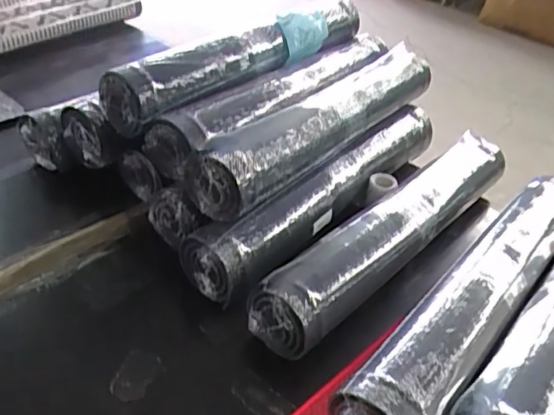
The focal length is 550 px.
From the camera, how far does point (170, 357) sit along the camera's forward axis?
2.249 feet

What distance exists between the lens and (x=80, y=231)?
2.581 ft

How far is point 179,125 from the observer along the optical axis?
761 mm

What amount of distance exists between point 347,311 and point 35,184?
0.555 meters

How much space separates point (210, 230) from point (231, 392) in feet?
0.678

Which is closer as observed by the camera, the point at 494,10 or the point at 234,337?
the point at 234,337

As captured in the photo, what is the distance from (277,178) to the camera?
73.6 cm

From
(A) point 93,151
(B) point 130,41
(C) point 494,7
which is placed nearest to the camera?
(A) point 93,151

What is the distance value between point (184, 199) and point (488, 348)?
0.425 m

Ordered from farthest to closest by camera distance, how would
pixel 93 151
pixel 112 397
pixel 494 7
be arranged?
1. pixel 494 7
2. pixel 93 151
3. pixel 112 397

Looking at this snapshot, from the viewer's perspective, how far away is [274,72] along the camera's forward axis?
0.852 m

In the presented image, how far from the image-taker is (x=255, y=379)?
66.0cm

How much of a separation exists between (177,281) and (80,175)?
250 millimetres

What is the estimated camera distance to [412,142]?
0.961 meters

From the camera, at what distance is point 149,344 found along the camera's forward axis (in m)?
0.691

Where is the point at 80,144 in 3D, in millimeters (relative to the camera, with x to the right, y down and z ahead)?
(-298, -97, 841)

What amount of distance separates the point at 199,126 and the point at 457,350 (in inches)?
17.03

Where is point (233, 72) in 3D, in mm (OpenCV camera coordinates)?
(-66, -203, 834)

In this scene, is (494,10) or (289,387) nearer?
(289,387)

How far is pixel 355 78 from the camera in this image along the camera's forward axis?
2.800 ft

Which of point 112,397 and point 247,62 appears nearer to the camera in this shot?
point 112,397

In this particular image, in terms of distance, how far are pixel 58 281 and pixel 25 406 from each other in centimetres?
19.2

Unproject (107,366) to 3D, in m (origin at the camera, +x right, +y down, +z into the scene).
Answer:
(-0.199, 0.187, 0.653)
